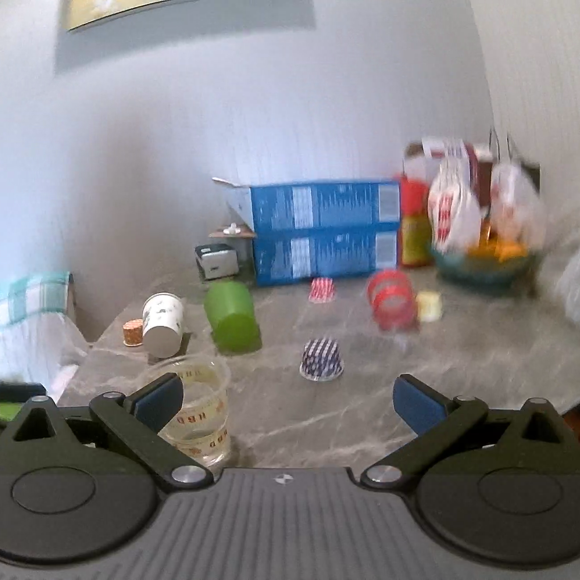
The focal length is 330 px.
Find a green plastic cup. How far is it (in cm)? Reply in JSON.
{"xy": [229, 303], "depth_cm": 44.3}
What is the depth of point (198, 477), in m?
0.055
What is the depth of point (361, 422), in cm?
28.5
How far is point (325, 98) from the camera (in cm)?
81.3
